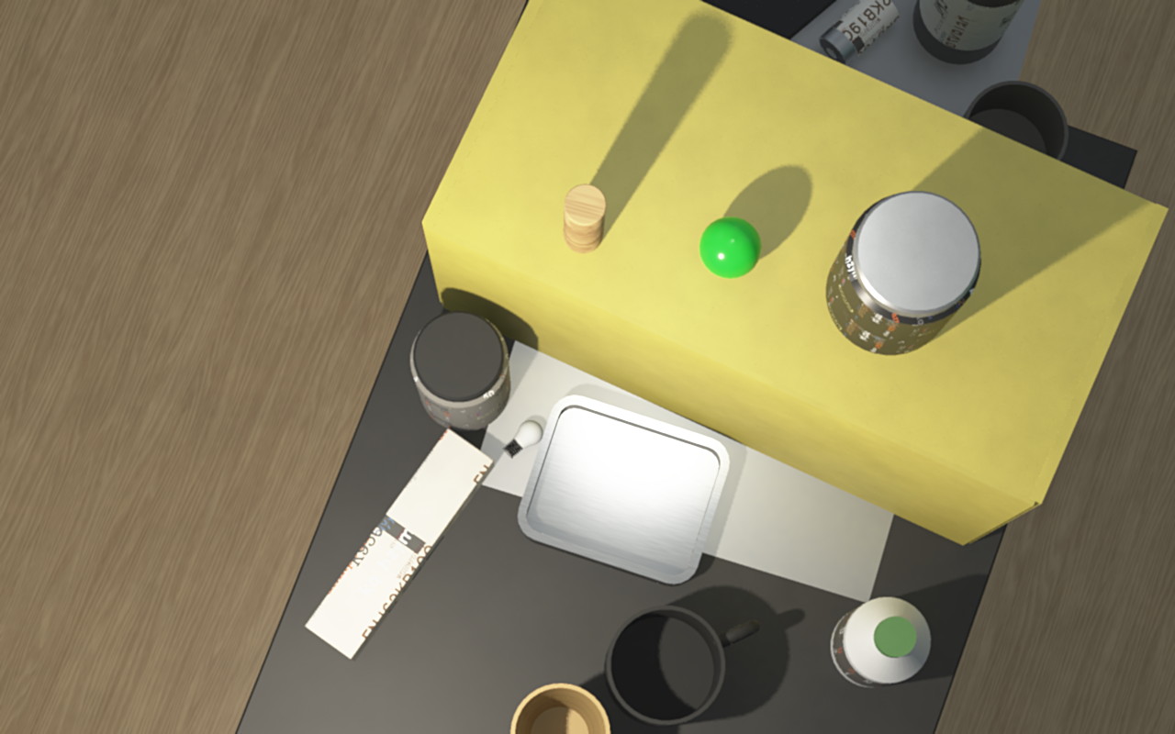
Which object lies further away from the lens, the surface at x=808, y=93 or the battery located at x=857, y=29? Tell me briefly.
Farther: the battery located at x=857, y=29
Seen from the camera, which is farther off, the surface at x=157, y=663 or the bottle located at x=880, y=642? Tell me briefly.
It's the surface at x=157, y=663.
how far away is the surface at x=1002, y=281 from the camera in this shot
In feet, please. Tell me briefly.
I'd estimate 5.5 feet.
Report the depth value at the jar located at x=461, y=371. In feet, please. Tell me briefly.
Close to 5.9 feet.
